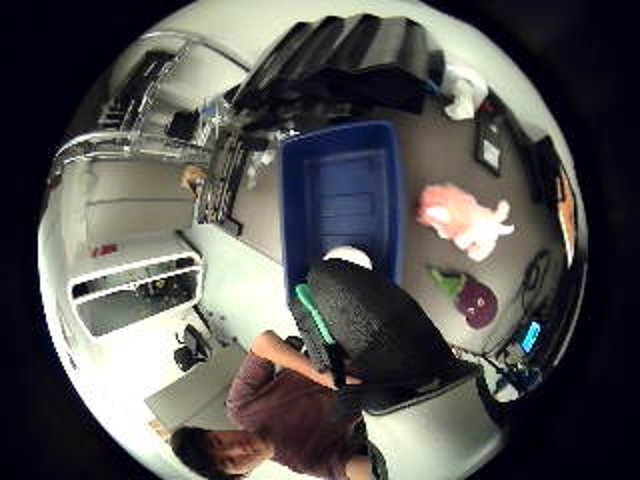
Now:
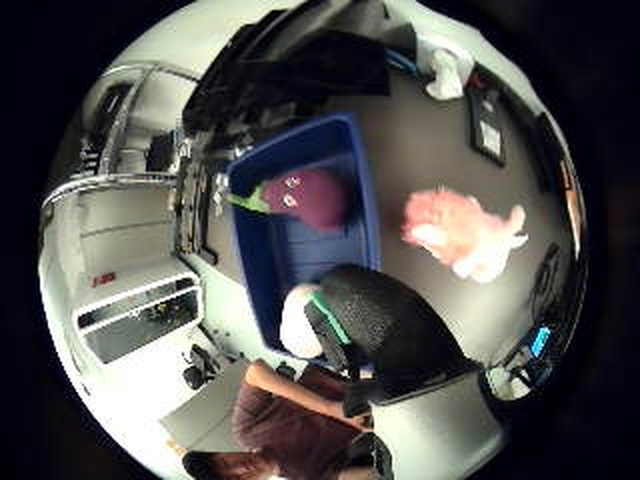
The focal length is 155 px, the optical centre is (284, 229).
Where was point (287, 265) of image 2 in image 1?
[317, 234]
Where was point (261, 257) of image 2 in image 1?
[297, 225]
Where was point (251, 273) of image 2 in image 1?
[288, 237]
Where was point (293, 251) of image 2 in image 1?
[323, 223]
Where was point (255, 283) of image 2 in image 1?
[290, 246]
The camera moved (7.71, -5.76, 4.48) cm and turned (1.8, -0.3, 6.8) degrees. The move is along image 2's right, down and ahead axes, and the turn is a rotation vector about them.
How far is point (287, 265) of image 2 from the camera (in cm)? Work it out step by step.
In image 1: (317, 234)
Lens distortion: small
Without the rotation = (317, 234) rotated by (-1.8, 0.3, -6.8) degrees = (319, 235)
Parallax in x = 319 − 287 = 32 px
Pixels from centre = 319 − 284 = 35 px
Depth = (focal length × move right − pixels from centre × move ahead) ÷ parallax = (155 × 7.71 − 35 × 4.48) ÷ 32 = (1195.05 − 156.8) ÷ 32 = 1038.25 ÷ 32 = 32.4 cm
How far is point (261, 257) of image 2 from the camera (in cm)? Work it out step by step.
In image 1: (297, 225)
Lens distortion: small
Without the rotation = (297, 225) rotated by (-1.8, 0.3, -6.8) degrees = (298, 228)
Parallax in x = 298 − 261 = 37 px
Pixels from centre = 298 − 284 = 14 px
Depth = (focal length × move right − pixels from centre × move ahead) ÷ parallax = (155 × 7.71 − 14 × 4.48) ÷ 37 = (1195.05 − 62.72) ÷ 37 = 1132.33 ÷ 37 = 30.6 cm
